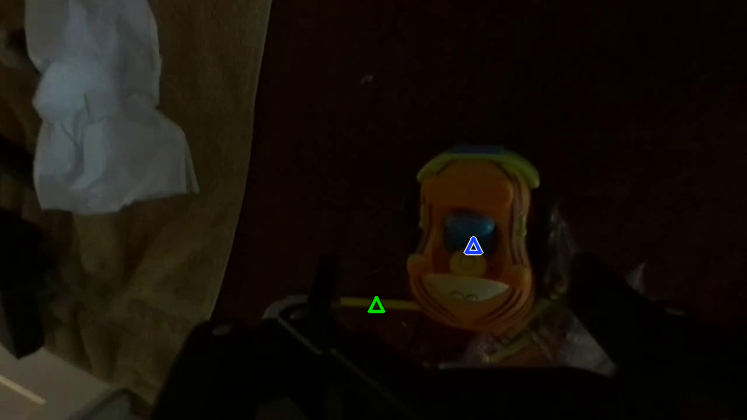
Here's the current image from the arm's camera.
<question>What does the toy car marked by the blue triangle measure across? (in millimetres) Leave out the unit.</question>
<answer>59</answer>
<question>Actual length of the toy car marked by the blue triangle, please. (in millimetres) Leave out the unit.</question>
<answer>106</answer>
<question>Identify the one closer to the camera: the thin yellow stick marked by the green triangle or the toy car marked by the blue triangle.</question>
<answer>toy car</answer>
